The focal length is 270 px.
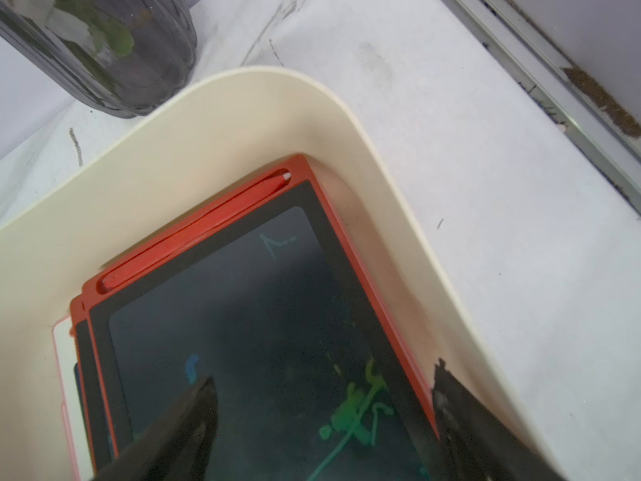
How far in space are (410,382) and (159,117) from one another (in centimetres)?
14.5

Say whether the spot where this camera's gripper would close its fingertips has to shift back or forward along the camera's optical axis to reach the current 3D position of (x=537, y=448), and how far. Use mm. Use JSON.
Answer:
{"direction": "back", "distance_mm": 24}

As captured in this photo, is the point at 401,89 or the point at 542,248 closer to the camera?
the point at 542,248

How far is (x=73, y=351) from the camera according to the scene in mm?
174

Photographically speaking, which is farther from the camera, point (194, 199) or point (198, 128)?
point (194, 199)

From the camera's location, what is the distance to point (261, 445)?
126 mm

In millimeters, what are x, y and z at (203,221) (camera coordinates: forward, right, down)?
(153, -67, -10)

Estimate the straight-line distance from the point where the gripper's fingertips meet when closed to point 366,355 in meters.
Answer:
0.033

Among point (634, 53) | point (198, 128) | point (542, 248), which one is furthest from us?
point (634, 53)

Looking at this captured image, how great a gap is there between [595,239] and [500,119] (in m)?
0.074

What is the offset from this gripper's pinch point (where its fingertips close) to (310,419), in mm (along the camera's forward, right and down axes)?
(26, -5, 26)

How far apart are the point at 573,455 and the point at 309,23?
0.272 meters

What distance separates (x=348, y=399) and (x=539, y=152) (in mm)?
155

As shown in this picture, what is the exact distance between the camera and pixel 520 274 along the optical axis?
0.453 feet

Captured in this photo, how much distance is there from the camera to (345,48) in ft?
0.590

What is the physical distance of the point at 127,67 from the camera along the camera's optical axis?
0.555 feet

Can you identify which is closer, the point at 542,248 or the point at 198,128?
the point at 198,128

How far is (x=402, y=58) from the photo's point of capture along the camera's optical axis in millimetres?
170

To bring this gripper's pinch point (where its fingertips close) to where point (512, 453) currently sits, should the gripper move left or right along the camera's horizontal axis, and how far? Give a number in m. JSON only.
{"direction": "right", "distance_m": 0.043}

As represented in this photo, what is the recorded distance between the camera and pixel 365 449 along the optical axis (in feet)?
0.380

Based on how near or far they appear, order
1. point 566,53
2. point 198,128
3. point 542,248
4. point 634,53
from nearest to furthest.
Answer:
point 198,128, point 542,248, point 634,53, point 566,53

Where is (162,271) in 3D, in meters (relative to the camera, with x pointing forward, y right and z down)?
(0.155, -0.090, 0.017)

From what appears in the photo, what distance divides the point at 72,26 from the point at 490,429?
24.3cm

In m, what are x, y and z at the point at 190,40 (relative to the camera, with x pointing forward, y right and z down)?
(0.192, -0.093, -0.134)

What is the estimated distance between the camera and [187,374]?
0.141 metres

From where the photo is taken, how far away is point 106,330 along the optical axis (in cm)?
15.3

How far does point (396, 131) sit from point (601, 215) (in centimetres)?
11.1
